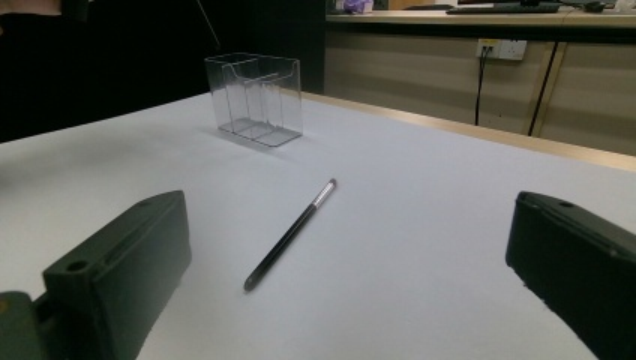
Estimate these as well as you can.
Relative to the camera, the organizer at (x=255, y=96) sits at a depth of 0.398 m.
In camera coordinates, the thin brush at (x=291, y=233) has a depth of 0.263 m.
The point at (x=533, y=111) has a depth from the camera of 1.309 m.
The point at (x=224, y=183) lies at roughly 0.347 m from the camera.
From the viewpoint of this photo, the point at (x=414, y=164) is 0.367 m away.
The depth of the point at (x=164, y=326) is 0.198 m.
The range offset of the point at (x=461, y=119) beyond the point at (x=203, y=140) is 1.037 m.
